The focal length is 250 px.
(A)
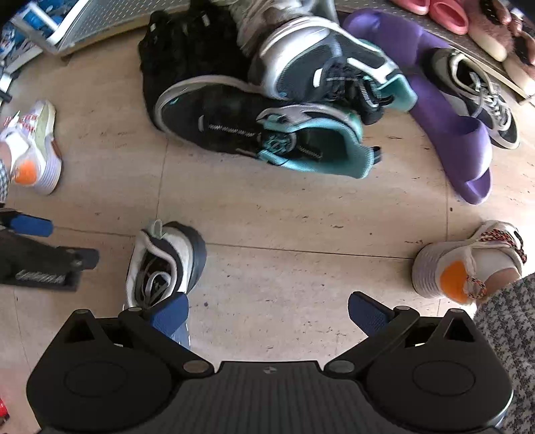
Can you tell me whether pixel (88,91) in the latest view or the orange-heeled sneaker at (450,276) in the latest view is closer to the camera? The orange-heeled sneaker at (450,276) in the latest view.
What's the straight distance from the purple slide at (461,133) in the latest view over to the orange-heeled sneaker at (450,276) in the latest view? 24.0 cm.
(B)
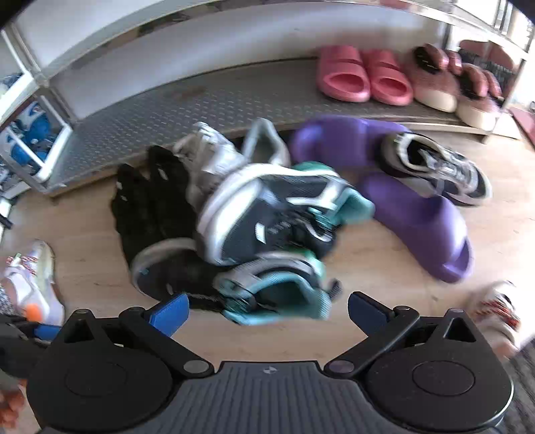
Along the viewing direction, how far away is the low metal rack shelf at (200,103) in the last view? 46.3 cm.
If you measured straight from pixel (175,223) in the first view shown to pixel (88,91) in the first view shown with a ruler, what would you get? 40.8 cm.
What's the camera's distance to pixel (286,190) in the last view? 26.3 cm.
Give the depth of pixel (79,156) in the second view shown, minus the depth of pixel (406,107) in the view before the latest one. 18.2 cm.
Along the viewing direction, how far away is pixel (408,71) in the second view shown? 40.2 cm.
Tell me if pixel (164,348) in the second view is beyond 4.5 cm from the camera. Yes.
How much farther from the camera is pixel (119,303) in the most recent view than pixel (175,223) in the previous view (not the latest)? 5.7 cm.
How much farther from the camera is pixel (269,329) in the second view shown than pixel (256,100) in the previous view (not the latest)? 10.7 cm.
